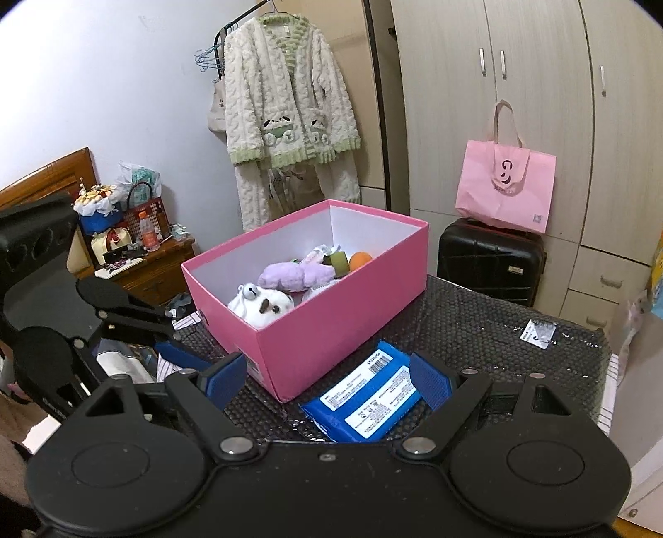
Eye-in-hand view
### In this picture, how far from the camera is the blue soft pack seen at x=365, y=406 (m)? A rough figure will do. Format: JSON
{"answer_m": 0.29}

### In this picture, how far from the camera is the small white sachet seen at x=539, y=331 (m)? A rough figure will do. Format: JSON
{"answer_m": 0.33}

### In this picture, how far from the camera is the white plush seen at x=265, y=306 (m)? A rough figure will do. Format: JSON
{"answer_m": 0.36}

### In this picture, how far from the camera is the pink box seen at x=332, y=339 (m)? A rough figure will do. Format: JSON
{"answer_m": 0.33}

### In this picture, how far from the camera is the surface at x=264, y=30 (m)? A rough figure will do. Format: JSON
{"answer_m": 0.84}

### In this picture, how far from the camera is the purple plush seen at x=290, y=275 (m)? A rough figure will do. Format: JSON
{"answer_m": 0.41}

